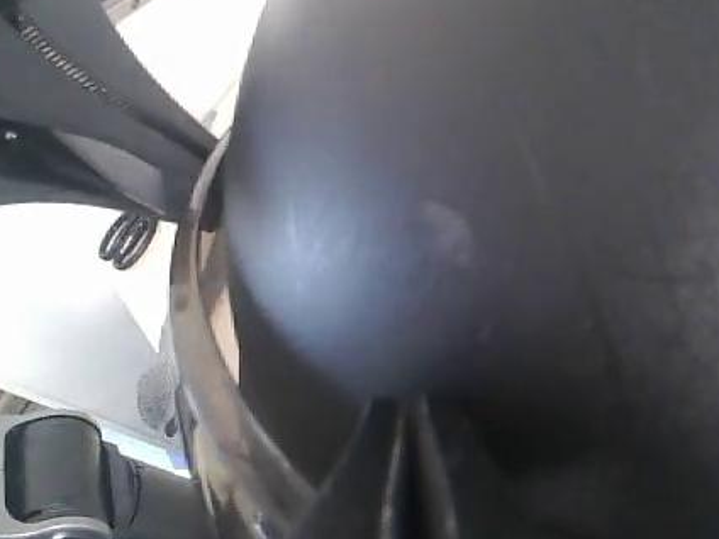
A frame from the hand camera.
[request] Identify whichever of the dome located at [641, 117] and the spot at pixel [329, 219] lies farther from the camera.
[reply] The spot at pixel [329, 219].
